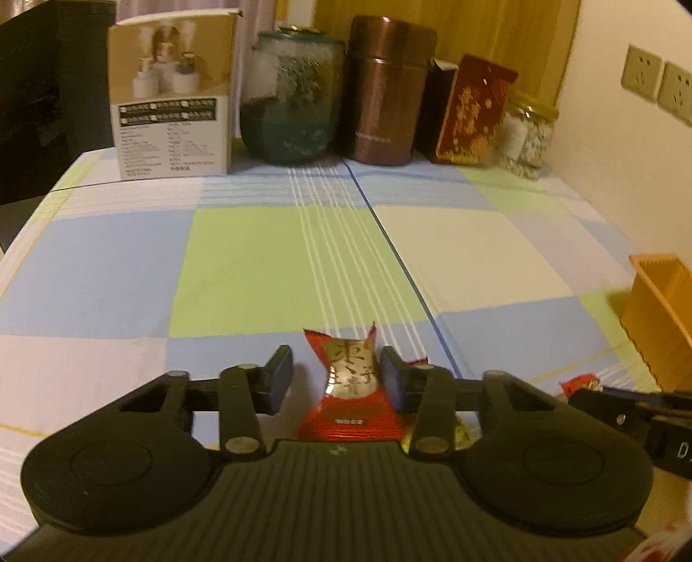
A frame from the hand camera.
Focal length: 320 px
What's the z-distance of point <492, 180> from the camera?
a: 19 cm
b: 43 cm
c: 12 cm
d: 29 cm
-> b
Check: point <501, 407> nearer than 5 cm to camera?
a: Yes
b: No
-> b
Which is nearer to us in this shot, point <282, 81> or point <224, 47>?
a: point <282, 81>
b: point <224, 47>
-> b
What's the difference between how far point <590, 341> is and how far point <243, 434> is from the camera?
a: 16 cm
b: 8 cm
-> a
